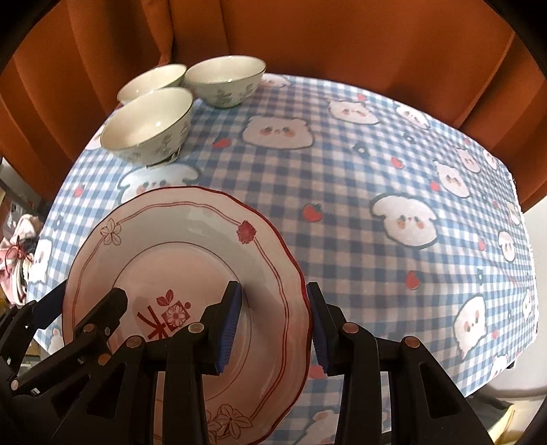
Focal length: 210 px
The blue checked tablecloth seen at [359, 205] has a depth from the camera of nine inches.
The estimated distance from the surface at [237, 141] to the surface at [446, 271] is thirteen inches.
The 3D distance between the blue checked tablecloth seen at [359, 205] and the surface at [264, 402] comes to nine inches.
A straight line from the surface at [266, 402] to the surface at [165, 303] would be four inches long.
